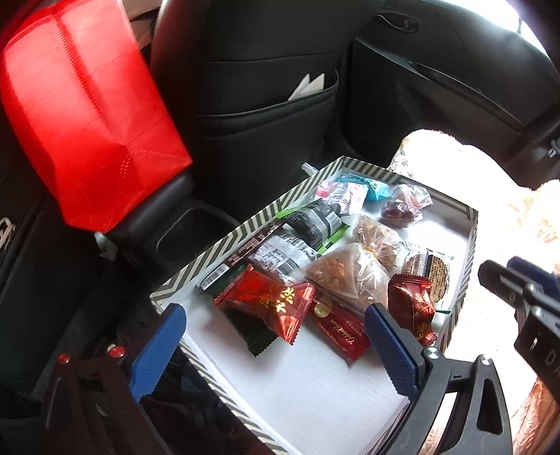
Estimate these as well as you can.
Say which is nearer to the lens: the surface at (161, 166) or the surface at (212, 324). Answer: the surface at (212, 324)
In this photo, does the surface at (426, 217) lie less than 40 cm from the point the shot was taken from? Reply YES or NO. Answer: YES
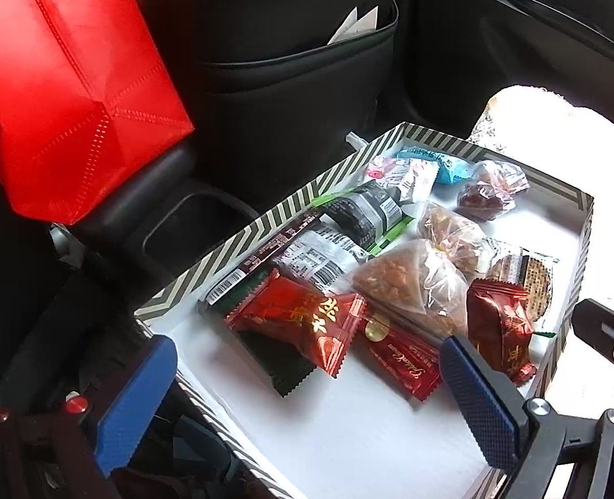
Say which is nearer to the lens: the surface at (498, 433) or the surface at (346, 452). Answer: the surface at (498, 433)
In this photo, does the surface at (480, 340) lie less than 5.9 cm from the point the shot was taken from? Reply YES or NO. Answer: NO
